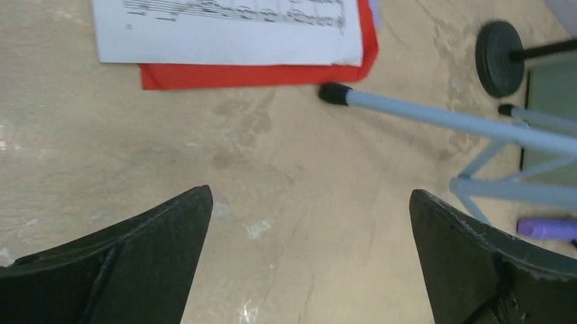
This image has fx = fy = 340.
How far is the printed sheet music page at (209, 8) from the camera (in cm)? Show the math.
True span ≈ 21.0 cm
Endpoints: (93, 8), (357, 8)
Apparent span = 357 - 93 = 264 px
Depth = focal length * true span / apparent span = 340 * 21.0 / 264 = 27.0 cm
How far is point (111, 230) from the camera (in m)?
0.093
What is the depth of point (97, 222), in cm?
20.4
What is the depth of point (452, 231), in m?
0.099
